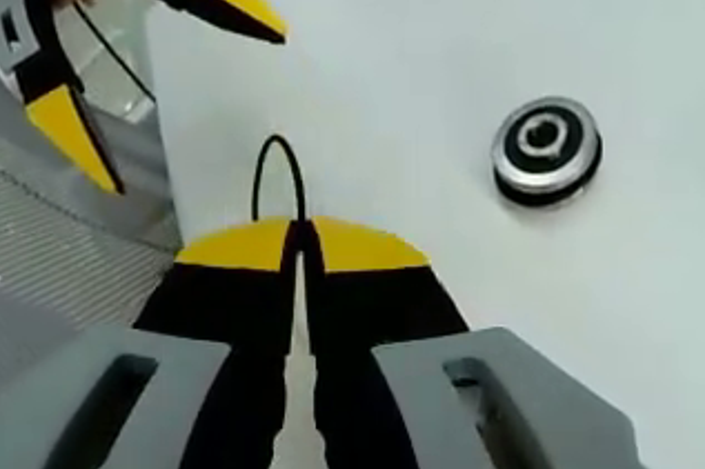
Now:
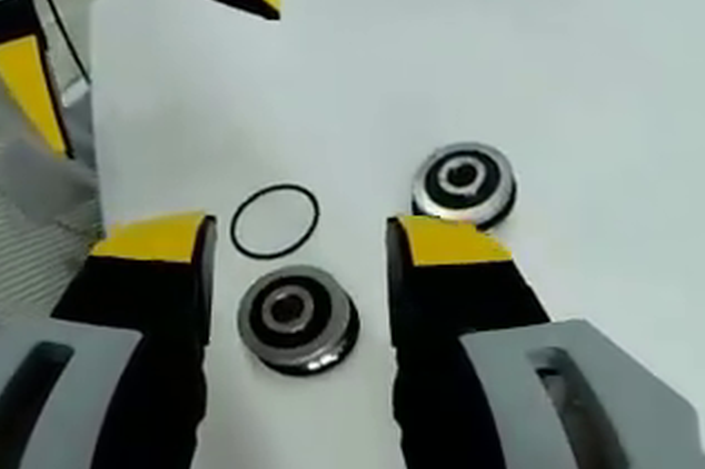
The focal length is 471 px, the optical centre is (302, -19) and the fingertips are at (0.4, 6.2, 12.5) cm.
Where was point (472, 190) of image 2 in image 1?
[555, 149]
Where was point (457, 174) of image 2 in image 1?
[536, 135]
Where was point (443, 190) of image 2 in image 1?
[524, 154]
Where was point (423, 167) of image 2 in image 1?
[501, 132]
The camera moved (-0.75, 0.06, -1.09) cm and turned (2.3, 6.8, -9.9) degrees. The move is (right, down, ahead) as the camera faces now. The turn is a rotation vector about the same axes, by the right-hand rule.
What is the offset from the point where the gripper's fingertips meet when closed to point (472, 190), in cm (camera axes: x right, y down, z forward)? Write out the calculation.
Same point in image 1: (555, 149)
Lens distortion: too large to triangulate
Estimated depth ≈ 15.9 cm
Right of the camera ≈ 6.5 cm
Down from the camera ≈ 8.0 cm
From the fingertips = (right, down, depth) − fingertips = (6.5, 8.0, 15.9) − (0.4, 6.2, 12.5) = (6.1, 1.8, 3.4) cm
If I closed now, would that point be between the fingertips? no
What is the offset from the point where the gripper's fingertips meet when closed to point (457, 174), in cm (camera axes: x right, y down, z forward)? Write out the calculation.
Same point in image 1: (536, 135)
Lens distortion: too large to triangulate
Estimated depth ≈ 16.9 cm
Right of the camera ≈ 6.1 cm
Down from the camera ≈ 7.7 cm
From the fingertips = (right, down, depth) − fingertips = (6.1, 7.7, 16.9) − (0.4, 6.2, 12.5) = (5.7, 1.5, 4.4) cm
If I closed now, would that point be between the fingertips? no
